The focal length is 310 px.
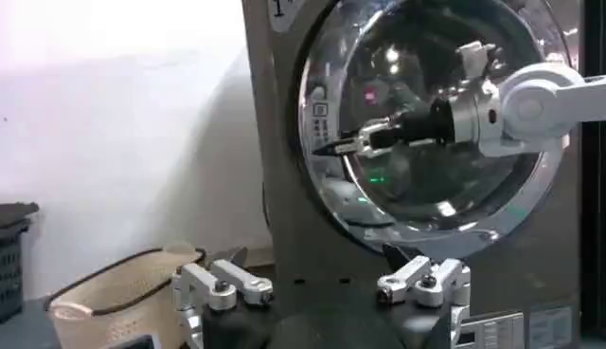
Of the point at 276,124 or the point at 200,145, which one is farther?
the point at 200,145

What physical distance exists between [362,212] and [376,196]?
45 mm

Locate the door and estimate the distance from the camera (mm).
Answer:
[426, 182], 597 mm

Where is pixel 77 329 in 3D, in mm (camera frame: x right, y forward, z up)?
(-535, 741, -369)

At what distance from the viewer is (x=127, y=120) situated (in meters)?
1.368

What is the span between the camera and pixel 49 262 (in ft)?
4.596

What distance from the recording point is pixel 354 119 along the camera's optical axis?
559 millimetres

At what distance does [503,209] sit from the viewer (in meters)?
0.574

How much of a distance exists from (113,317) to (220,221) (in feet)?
2.597

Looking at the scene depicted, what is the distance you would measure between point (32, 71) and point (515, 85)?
65.65 inches

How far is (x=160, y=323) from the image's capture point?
2.638 feet

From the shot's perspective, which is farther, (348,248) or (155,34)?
(155,34)

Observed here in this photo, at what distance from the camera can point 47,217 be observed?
136.4 cm

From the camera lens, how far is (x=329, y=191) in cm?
53.8

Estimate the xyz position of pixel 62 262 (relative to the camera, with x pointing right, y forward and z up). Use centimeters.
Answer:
(-108.7, 140.9, -39.7)

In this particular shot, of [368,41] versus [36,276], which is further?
[36,276]

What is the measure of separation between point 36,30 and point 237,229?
46.04 inches

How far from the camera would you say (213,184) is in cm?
146.1
